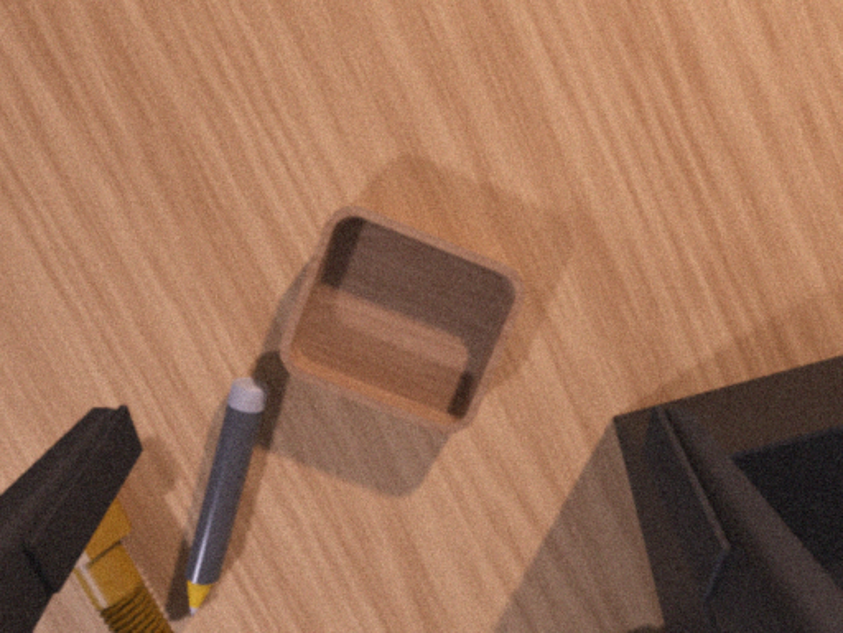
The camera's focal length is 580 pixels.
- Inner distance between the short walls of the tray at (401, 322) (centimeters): 7cm
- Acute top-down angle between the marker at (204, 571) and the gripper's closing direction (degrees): 74 degrees
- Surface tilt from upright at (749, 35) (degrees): 90 degrees
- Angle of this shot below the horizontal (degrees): 83 degrees
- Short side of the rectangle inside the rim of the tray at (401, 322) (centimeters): 6cm
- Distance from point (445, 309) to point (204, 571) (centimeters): 15cm
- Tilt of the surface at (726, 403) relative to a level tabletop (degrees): 90 degrees
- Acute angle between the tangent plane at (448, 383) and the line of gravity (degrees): 90 degrees
